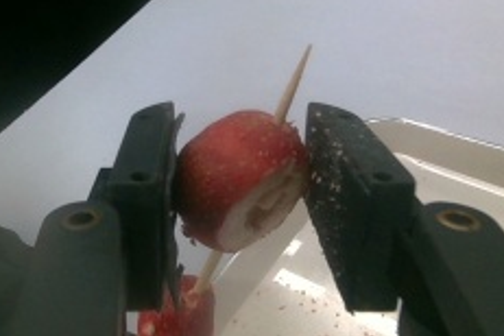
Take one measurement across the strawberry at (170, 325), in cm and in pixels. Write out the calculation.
Actual size ≈ 1.8 cm
Endpoints: (138, 325), (212, 325)
Apparent size = 212 - 138 = 74 px
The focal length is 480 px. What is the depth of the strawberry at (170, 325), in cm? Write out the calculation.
Depth = focal length × actual size / apparent size = 480 × 1.8 / 74 = 11.7 cm
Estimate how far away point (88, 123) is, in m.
0.405
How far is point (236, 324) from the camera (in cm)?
20.9
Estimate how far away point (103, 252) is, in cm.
6.2
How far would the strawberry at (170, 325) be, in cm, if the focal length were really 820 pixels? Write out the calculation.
Depth = focal length × actual size / apparent size = 820 × 1.8 / 74 = 19.9 cm
